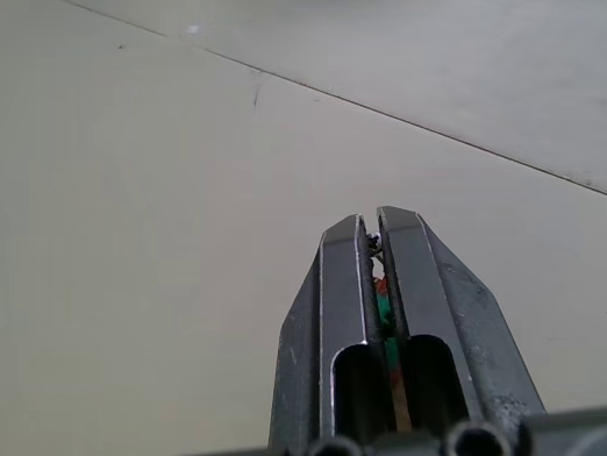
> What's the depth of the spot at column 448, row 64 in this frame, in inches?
approx. 6.5 in
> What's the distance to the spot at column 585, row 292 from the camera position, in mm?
approx. 117 mm
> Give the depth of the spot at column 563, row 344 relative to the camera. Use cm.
approx. 11.2 cm
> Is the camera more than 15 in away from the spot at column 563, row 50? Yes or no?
no
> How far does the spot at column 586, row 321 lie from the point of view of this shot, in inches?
approx. 4.5 in
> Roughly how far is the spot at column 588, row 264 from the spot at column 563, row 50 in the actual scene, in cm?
approx. 8.5 cm
